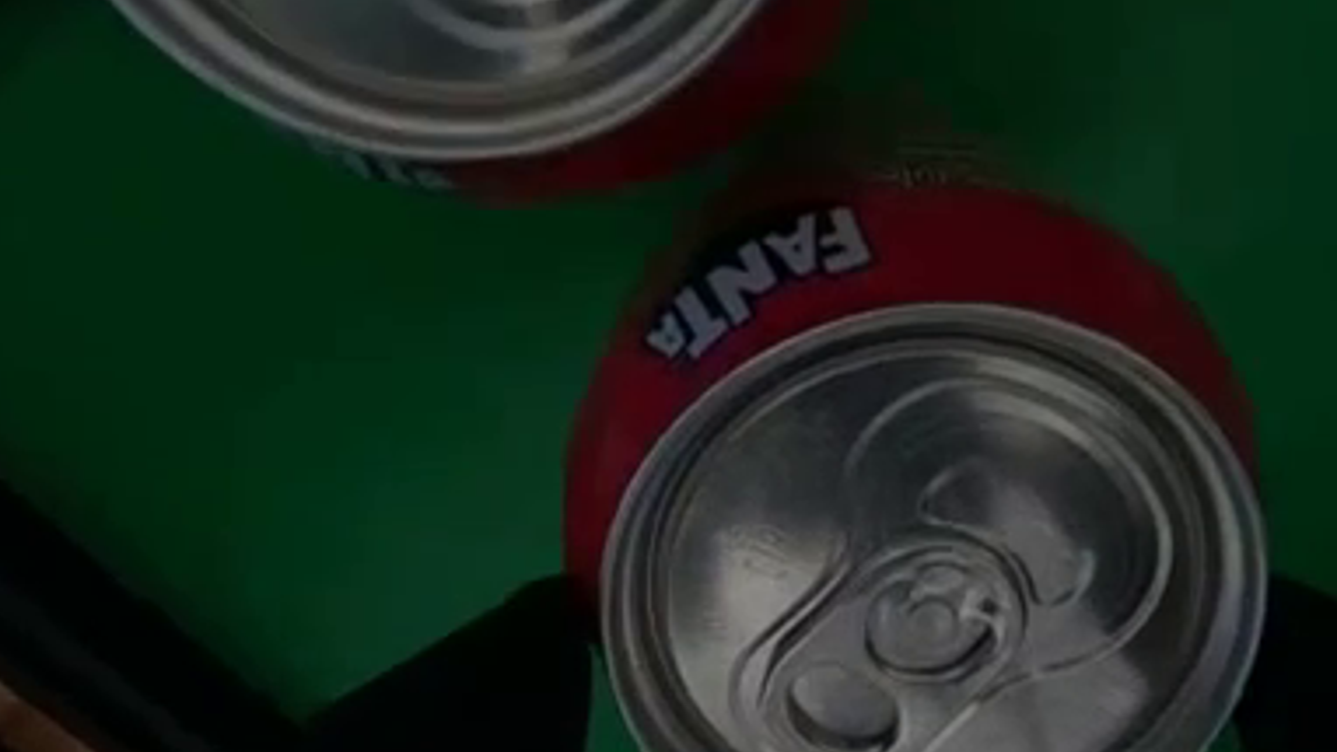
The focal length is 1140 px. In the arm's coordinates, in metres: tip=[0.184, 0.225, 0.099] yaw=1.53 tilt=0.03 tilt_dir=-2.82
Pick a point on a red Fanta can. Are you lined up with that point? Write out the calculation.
Red Fanta can: pixel (915, 554)
Spot straight below the gripper: (896, 634)
Error right in the picture ≈ 0.000 m
Error up in the picture ≈ 0.015 m
Picture right, in the arm's axes = (cos(yaw), sin(yaw)) = (cos(1.53), sin(1.53)) = (0.041, 0.999)
Picture up, in the arm's axes = (-sin(yaw), cos(yaw)) = (-0.999, 0.041)
Move = error right × picture right + error up × picture up = 0.000 × (0.041, 0.999) + 0.015 × (-0.999, 0.041) = (-0.015, 0.001) m
Goal = tip + move = (0.184, 0.225) + (-0.015, 0.001) = (0.169, 0.226) m
Length of the move = √((-0.015)² + 0.001²) = 0.015 m
Lined up (within 0.02 m)? 0.015 < 0.02, so yes
